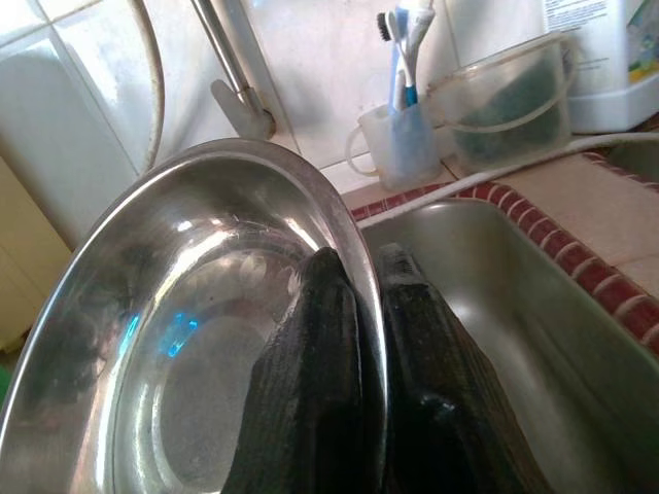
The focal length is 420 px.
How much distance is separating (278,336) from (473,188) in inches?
13.30

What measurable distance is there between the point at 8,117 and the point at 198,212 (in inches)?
17.21

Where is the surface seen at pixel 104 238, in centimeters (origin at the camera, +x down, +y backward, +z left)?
(-0.1, -16.3, 8.8)

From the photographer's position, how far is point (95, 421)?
0.168 meters

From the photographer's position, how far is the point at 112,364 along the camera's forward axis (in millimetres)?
175

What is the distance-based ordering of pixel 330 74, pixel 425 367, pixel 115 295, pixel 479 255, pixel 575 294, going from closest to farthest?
pixel 425 367, pixel 115 295, pixel 575 294, pixel 479 255, pixel 330 74

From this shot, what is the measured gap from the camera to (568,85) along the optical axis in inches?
14.29

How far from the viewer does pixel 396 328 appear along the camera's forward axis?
6.8 cm

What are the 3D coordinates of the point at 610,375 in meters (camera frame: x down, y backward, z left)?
(0.070, -0.216, -0.147)

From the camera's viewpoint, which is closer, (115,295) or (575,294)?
(115,295)

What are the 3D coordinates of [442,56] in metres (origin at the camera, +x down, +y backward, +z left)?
(-0.189, -0.423, -0.115)

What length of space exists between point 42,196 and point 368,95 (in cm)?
39.7

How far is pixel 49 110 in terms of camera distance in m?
0.453

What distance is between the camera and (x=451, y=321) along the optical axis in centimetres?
6.8

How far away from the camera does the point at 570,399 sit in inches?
11.20

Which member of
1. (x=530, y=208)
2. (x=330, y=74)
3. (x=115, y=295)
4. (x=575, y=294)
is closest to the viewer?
(x=115, y=295)

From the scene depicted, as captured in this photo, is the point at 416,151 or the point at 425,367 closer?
the point at 425,367

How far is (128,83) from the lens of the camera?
44.0cm

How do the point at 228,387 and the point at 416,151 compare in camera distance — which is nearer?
the point at 228,387

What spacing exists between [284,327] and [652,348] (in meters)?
0.183

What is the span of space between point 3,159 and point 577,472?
0.617 metres

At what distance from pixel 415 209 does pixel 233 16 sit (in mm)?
261

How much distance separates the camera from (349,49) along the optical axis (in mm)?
422
